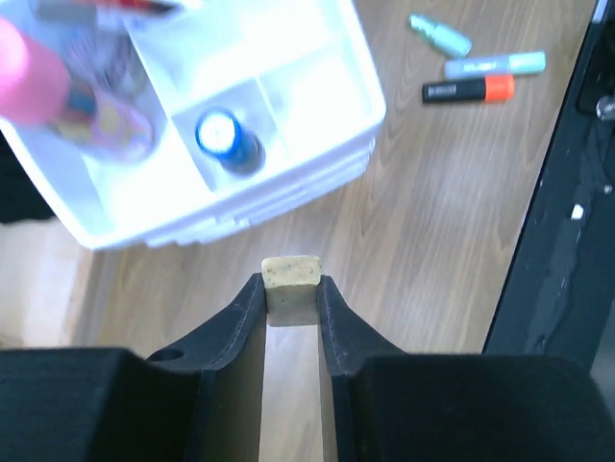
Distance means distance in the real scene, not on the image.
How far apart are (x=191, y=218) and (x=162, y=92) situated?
89 mm

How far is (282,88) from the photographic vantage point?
0.270m

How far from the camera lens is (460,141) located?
46.8cm

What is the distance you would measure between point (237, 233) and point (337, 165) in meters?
0.202

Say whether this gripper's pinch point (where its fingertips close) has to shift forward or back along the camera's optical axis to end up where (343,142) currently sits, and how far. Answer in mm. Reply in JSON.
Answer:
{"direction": "forward", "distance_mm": 110}

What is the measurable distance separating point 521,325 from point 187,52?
18.48 inches

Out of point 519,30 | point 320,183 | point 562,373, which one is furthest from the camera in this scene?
point 519,30

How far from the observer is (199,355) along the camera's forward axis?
74 mm

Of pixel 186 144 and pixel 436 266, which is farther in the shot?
pixel 436 266

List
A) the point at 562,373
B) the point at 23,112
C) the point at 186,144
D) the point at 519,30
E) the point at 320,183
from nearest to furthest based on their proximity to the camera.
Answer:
the point at 562,373 < the point at 23,112 < the point at 186,144 < the point at 320,183 < the point at 519,30

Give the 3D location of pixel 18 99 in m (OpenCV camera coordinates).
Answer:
(-0.135, -0.063, 0.172)

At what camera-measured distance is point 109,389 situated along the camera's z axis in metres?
0.032

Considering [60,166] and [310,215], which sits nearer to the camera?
[60,166]

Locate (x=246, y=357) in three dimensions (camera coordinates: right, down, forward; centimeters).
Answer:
(-1.2, 2.3, 7.2)

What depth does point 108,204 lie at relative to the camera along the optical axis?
287mm

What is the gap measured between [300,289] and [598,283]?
1.585 feet

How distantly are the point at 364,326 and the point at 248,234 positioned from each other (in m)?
0.407

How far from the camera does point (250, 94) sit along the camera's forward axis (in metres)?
0.253

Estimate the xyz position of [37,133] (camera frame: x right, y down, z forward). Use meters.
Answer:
(-0.182, -0.068, 0.248)

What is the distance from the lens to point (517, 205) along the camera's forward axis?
18.23 inches

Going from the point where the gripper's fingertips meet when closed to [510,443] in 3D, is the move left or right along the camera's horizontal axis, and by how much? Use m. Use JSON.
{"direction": "right", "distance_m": 0.022}

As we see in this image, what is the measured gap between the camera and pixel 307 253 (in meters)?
0.484

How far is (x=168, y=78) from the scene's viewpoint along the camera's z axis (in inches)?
10.70

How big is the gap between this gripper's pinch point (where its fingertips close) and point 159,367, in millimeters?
117

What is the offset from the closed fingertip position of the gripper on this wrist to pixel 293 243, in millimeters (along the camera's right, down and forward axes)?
(-15, -8, 336)

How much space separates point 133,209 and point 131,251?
0.243 m

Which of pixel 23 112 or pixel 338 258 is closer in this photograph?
pixel 23 112
